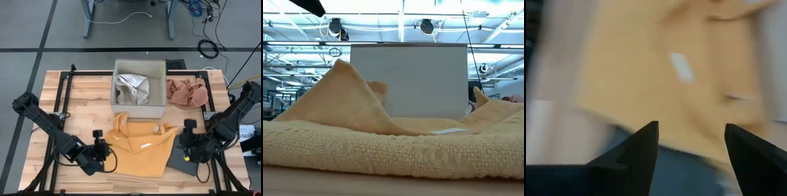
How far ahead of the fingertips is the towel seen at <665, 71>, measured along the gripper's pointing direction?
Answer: 21.6 cm.
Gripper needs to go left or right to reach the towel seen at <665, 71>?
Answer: Left.
